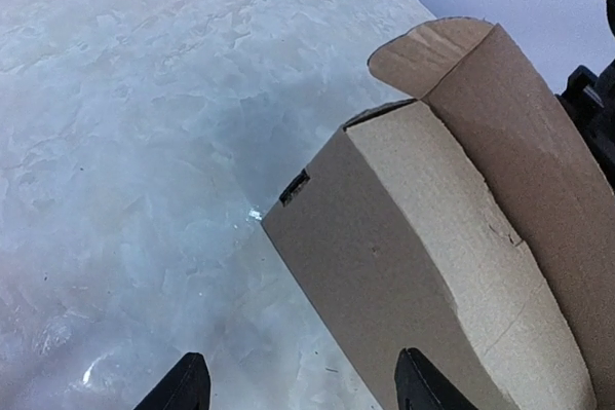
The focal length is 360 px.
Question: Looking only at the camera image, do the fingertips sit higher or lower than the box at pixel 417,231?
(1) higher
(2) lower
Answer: 2

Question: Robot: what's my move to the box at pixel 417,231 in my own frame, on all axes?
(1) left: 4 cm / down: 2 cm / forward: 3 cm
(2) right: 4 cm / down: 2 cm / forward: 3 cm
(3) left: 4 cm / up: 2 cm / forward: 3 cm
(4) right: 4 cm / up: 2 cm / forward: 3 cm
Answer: 4

